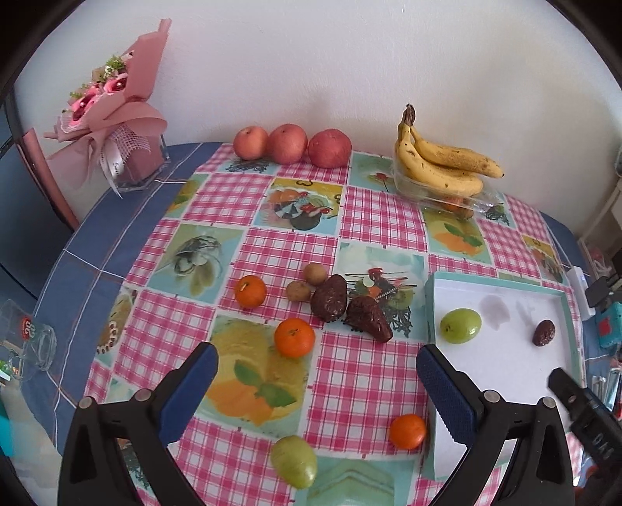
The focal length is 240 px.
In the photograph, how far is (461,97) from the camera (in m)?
0.288

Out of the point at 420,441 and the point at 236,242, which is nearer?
the point at 420,441

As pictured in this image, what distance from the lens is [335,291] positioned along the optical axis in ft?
0.780

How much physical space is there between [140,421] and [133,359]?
237mm

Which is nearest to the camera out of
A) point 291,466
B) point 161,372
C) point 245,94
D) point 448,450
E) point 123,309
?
point 291,466

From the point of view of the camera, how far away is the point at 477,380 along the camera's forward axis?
20.6cm

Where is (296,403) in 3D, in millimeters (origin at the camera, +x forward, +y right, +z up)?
(204, -18, -123)

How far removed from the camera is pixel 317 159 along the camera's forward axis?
37.8 centimetres

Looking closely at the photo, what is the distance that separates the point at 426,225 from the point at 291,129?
0.911 ft

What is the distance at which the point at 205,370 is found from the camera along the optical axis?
0.293 ft

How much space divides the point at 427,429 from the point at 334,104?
0.518 meters

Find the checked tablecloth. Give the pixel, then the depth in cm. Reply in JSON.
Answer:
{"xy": [373, 218], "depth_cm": 32.5}

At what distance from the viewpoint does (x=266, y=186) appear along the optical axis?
1.181 ft

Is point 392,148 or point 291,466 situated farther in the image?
point 392,148

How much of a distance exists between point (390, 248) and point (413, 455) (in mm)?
248

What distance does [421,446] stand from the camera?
0.176m

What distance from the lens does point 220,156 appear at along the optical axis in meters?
0.430

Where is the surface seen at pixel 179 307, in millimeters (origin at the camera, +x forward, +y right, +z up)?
(251, -162, -40)
